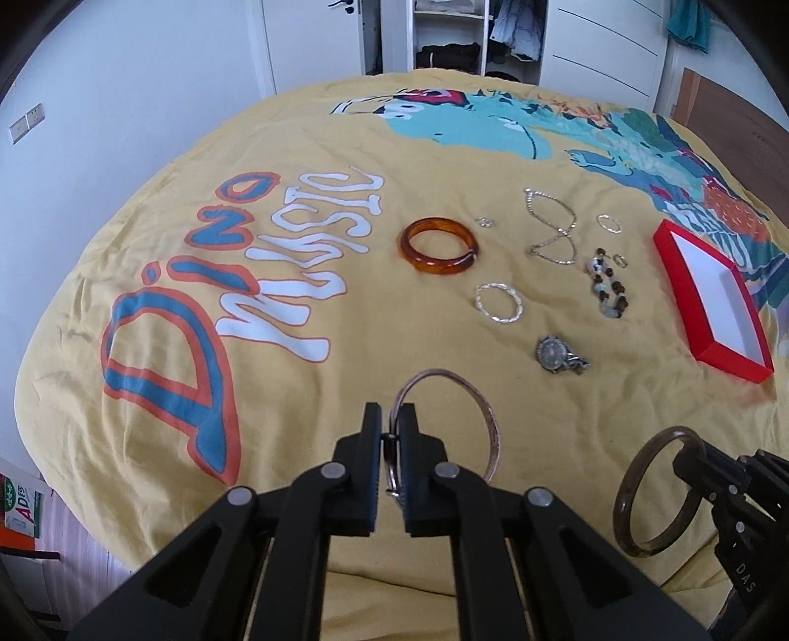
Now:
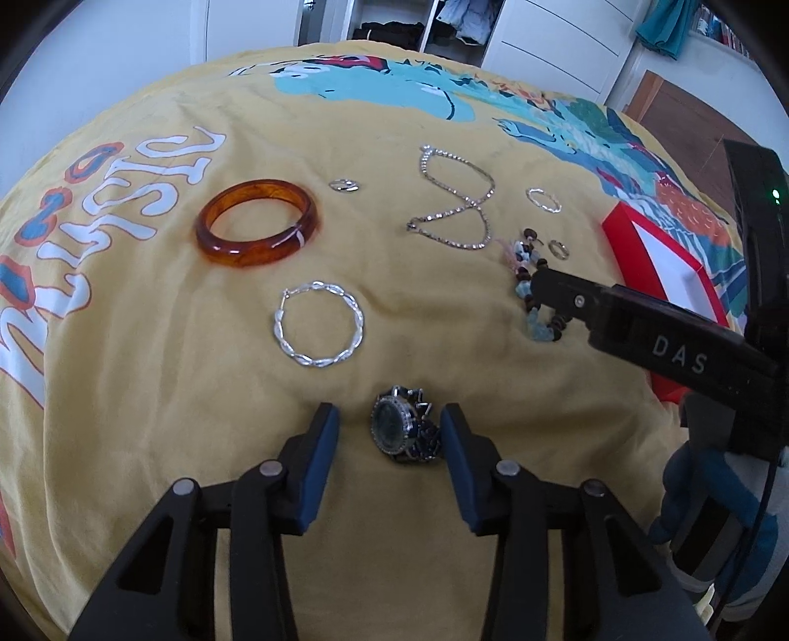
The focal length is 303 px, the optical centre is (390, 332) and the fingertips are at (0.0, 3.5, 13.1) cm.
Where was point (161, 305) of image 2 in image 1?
[404, 293]
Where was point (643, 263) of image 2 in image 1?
[681, 268]
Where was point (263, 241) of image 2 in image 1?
[454, 259]
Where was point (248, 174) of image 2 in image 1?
[420, 211]
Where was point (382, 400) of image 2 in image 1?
[546, 341]
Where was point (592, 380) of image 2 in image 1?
[646, 341]
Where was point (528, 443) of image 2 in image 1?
[619, 367]
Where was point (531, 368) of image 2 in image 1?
[611, 331]
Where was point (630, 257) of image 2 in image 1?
[671, 263]
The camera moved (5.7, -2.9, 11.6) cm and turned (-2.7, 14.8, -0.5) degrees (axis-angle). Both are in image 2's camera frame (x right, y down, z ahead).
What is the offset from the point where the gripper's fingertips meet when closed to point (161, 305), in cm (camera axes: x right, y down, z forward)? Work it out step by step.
Same point in image 1: (404, 293)
Lens distortion: too large to triangulate
Depth by eye: about 11.1 cm
Right of the camera: about -10.6 cm
Down from the camera: about -1.3 cm
Offset = (right, down, depth) - fingertips = (-10.6, -1.3, 11.1) - (0.0, 3.5, 13.1) = (-10.6, -4.8, -2.0) cm
If I closed now, would that point be between the fingertips? no
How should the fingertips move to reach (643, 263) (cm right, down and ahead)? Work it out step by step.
Same point in image 1: (681, 268)
Lens distortion: too large to triangulate
Depth by eye: about 19.0 cm
Right of the camera: about 22.1 cm
Down from the camera: about -6.0 cm
Offset = (right, down, depth) - fingertips = (22.1, -6.0, 19.0) - (0.0, 3.5, 13.1) = (22.1, -9.5, 5.9) cm
If I closed now, would that point be between the fingertips? no
